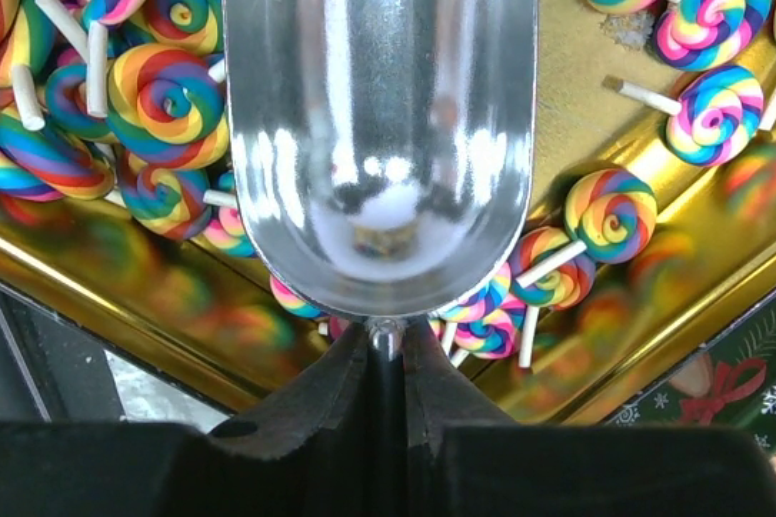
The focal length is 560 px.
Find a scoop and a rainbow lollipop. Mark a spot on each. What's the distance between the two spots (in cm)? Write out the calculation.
Scoop: at (382, 44), depth ≈ 10.5 cm
Rainbow lollipop: at (610, 206), depth ≈ 15.2 cm
Difference across the image ≈ 6.5 cm
Depth difference = 15.2 − 10.5 = 4.7 cm
Straight-line distance = √(difference across the image² + depth difference²) = √(6.5² + 4.7²) = 8.0 cm
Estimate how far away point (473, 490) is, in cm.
3.3
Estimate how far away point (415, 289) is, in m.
0.116
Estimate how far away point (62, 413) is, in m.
0.194
